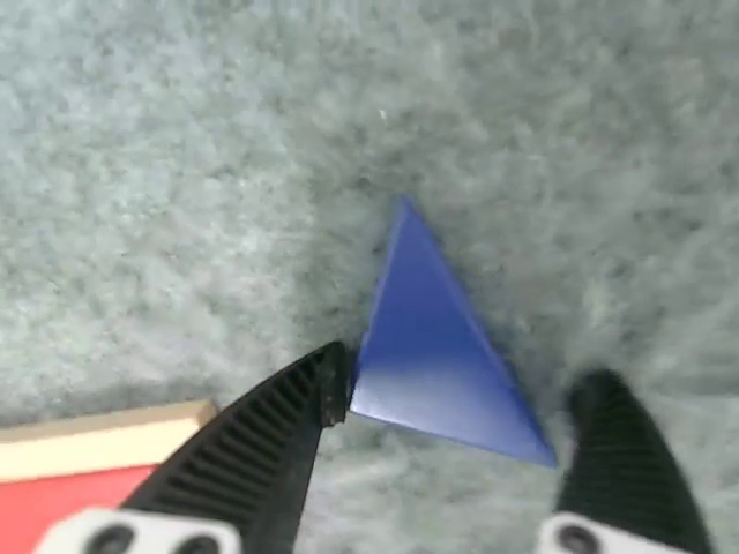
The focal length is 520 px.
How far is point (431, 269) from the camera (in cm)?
10.8
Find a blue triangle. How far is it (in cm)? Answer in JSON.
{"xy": [430, 375], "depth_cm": 11.0}
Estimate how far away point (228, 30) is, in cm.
10.3
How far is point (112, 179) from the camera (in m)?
0.116
